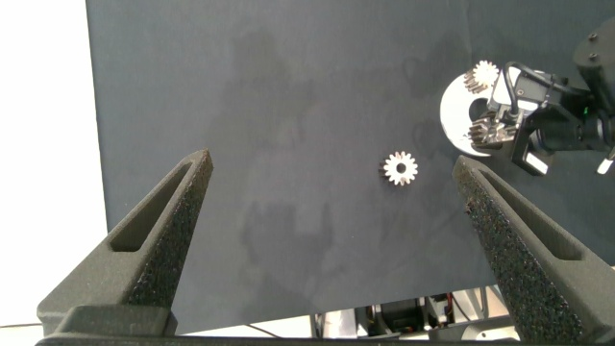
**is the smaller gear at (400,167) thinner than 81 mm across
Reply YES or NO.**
YES

